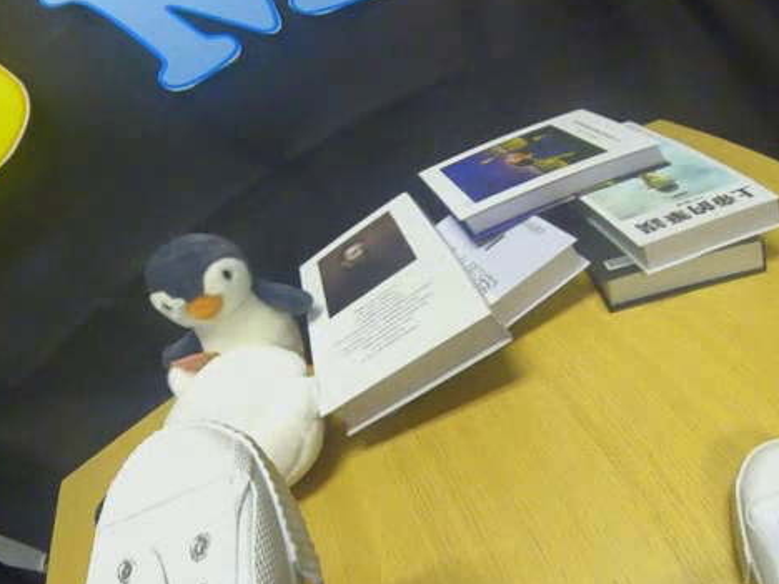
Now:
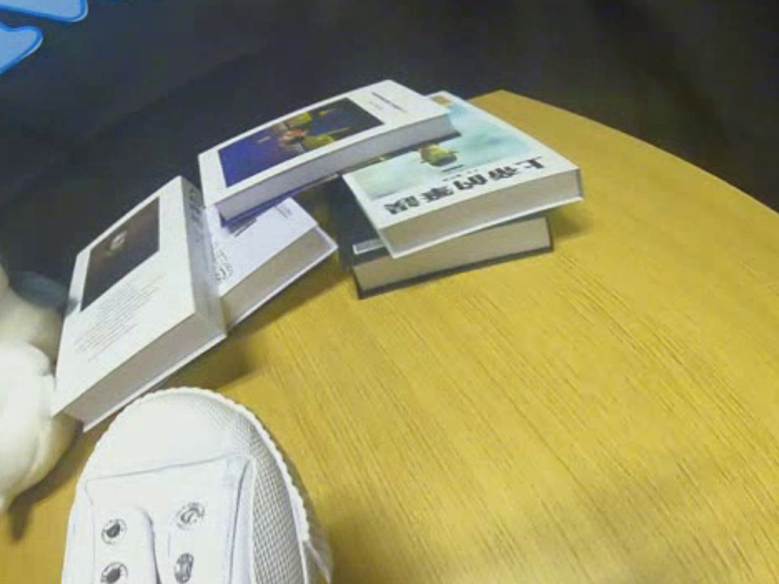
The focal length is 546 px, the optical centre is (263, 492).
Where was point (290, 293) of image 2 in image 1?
[547, 305]
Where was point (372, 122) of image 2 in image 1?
[593, 149]
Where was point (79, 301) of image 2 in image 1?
[323, 308]
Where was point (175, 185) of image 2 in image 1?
[404, 201]
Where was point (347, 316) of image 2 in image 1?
[602, 328]
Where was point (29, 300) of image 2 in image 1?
[269, 304]
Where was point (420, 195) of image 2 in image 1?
[663, 218]
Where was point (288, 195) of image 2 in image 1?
[532, 213]
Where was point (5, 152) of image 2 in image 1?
[214, 161]
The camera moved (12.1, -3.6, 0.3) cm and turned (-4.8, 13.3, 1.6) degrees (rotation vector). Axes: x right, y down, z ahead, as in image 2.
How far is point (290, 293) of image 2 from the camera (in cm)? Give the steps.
Same point in image 1: (547, 305)
Lens distortion: too large to triangulate
Depth by eye ~ 44.3 cm
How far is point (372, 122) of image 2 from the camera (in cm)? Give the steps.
Same point in image 1: (593, 149)
Lens distortion: too large to triangulate
Depth by eye ~ 36.5 cm
